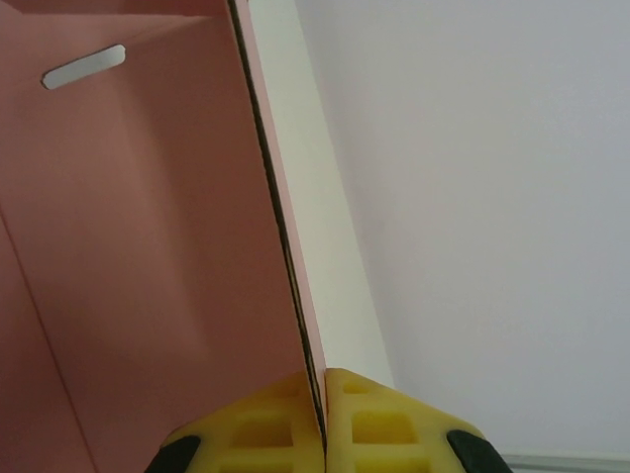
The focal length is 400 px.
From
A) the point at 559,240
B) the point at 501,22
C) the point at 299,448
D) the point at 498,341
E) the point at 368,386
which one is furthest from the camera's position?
the point at 498,341

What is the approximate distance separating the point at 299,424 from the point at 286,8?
429 millimetres

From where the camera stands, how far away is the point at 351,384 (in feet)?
0.271

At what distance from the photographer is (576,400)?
21.84 inches

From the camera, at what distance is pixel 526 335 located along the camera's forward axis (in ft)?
1.763

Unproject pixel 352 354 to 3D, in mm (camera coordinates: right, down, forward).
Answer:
(42, 131, 440)

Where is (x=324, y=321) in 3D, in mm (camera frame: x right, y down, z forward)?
(9, 81, 376)

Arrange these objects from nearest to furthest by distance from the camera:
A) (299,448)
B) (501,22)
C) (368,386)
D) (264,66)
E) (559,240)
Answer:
(299,448) → (368,386) → (264,66) → (501,22) → (559,240)

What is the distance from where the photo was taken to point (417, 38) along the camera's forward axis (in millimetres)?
432

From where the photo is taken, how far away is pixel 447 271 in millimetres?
534

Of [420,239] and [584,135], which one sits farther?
[420,239]

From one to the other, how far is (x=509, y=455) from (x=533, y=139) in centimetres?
50.1

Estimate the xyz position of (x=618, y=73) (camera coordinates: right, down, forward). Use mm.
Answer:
(304, -164, 392)

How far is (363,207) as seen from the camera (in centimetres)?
53.0

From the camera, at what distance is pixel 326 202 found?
43.2 cm

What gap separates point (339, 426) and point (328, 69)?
46.5 cm

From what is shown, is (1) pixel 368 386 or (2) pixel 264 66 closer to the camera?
(1) pixel 368 386

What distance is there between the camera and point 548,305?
512mm

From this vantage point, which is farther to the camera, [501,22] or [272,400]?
[501,22]

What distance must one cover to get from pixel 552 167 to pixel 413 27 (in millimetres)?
222

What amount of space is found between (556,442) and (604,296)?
0.261 m

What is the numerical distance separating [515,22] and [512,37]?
0.014m

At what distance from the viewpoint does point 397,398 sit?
0.076 metres
